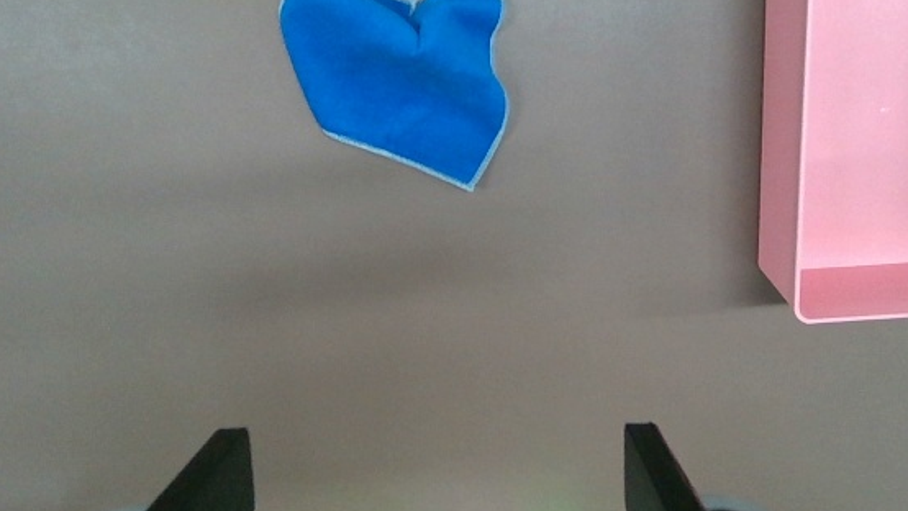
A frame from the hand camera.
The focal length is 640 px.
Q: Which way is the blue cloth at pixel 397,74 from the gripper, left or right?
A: left
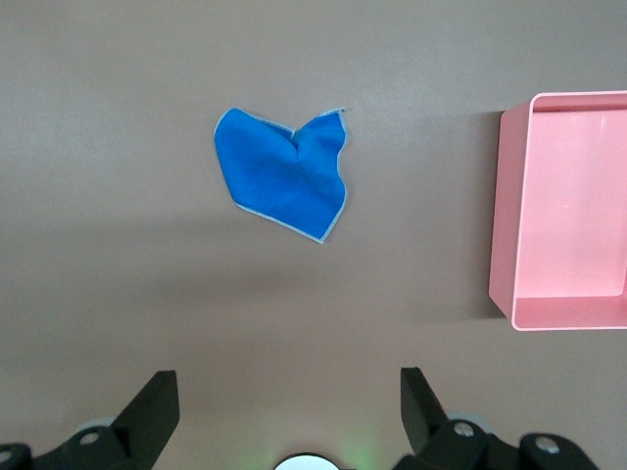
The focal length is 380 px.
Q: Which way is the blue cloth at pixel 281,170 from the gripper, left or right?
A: left
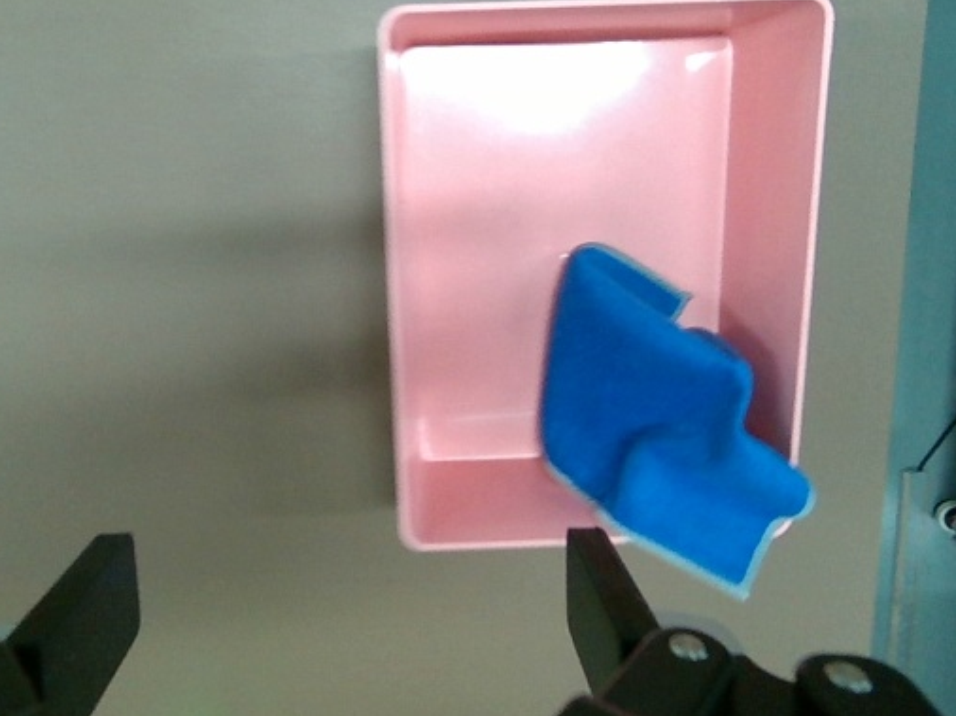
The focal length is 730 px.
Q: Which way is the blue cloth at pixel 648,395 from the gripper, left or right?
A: right
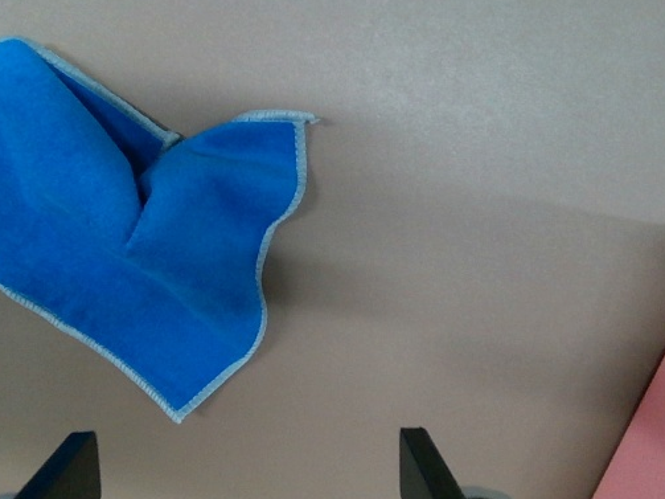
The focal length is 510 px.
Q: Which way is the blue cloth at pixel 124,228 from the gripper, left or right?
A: left
